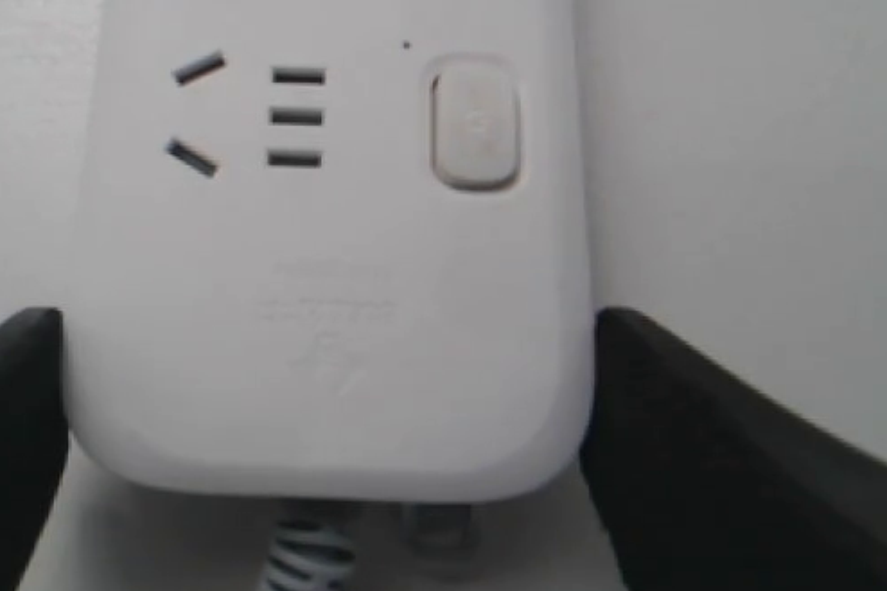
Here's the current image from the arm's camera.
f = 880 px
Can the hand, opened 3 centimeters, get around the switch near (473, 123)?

yep

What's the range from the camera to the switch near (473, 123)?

12.2 centimeters

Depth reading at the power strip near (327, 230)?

11.6 centimeters

